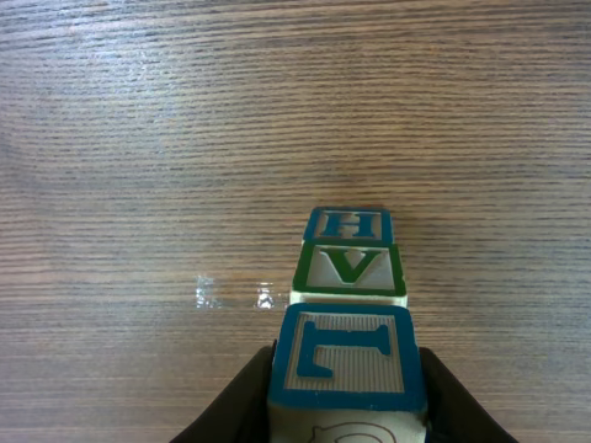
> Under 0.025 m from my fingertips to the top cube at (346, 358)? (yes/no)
Yes.
